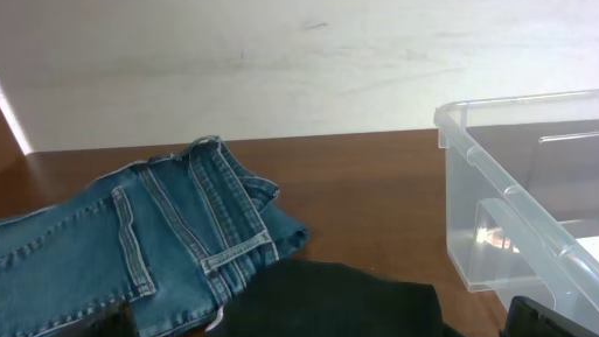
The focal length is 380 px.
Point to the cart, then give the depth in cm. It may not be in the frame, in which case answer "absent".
absent
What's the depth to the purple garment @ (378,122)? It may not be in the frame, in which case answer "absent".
absent
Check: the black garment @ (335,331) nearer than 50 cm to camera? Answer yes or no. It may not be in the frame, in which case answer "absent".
yes
